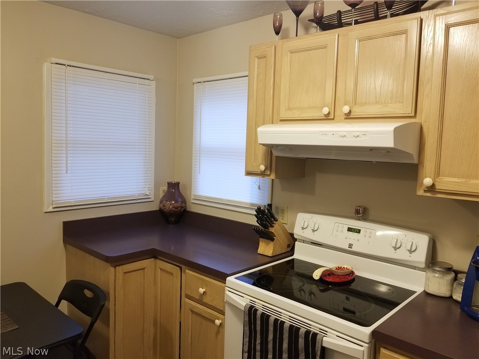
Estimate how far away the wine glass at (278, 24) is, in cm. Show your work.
Edges: (277, 12), (277, 40)
Actual span ≈ 16.4 cm
Span in the image = 40 - 12 = 28 px
Focal length ≈ 360 px
Depth = focal length * actual span / span in the image = 360 * 16.4 / 28 = 210.9 cm
